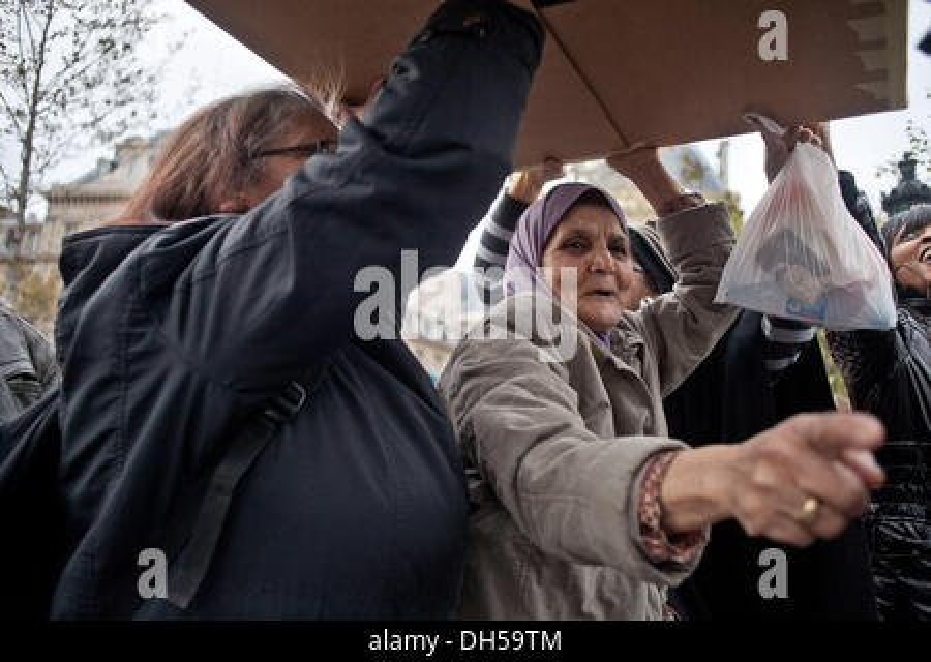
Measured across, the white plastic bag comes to 29 centimeters.
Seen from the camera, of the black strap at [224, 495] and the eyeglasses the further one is the eyeglasses.
